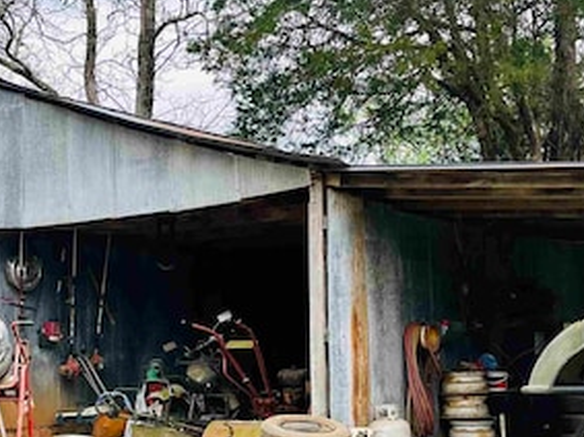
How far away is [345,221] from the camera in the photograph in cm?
810

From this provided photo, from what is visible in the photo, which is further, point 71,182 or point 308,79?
point 308,79

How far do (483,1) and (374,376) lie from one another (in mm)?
7351

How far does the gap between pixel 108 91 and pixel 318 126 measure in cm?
717

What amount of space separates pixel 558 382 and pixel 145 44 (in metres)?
14.3

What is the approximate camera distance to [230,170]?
317 inches

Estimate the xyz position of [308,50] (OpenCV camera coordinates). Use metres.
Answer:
(0.23, -2.71, 15.24)

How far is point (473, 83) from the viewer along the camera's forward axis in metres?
14.6

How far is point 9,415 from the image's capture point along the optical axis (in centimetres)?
938

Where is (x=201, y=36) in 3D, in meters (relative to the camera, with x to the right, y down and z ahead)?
(-1.72, -3.41, 17.35)

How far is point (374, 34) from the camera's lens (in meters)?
14.5

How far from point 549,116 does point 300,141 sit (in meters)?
4.02

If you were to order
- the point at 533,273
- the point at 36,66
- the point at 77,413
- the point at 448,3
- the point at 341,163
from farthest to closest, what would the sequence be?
the point at 36,66 > the point at 448,3 > the point at 533,273 > the point at 77,413 > the point at 341,163

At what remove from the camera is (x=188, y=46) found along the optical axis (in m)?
16.9

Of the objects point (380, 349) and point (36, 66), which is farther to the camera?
point (36, 66)

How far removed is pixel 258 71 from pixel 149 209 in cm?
799

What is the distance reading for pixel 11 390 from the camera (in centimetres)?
787

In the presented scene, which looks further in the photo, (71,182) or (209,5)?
(209,5)

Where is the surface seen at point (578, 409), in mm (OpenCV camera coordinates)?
(2723, 1844, 9090)

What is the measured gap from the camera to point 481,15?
13919mm

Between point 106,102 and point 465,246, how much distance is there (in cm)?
1294

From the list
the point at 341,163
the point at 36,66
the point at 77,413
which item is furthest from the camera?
the point at 36,66

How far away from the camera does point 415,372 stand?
9012 mm
